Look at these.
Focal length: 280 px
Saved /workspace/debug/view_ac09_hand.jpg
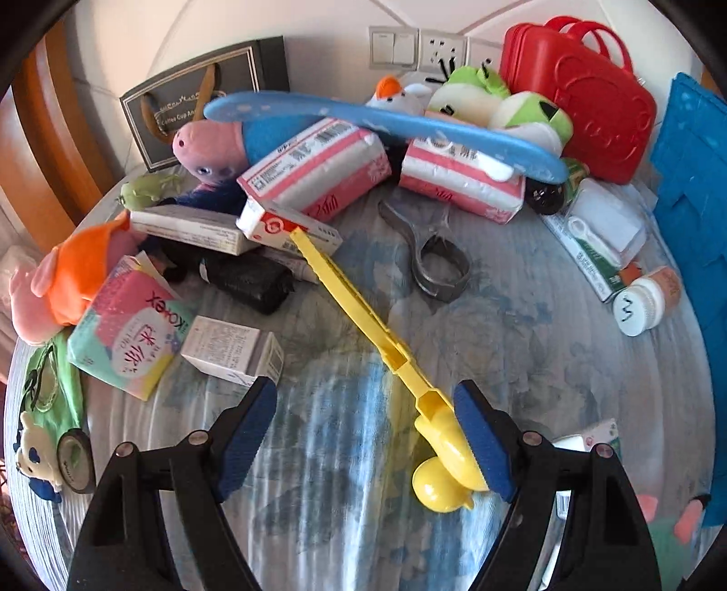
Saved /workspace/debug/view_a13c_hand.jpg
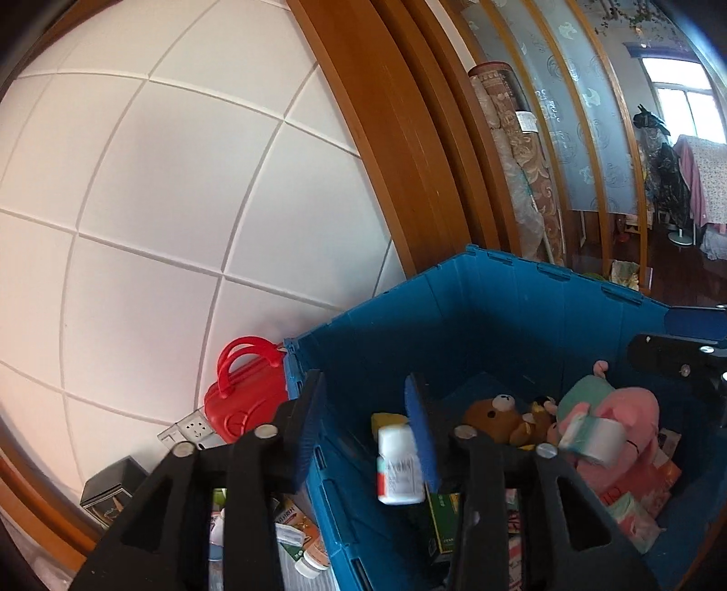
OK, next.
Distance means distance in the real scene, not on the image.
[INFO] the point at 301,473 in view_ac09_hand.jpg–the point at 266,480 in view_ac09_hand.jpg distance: 0.9 inches
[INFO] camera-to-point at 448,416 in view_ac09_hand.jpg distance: 4.7 inches
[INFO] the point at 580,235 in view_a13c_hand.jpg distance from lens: 43.6 inches
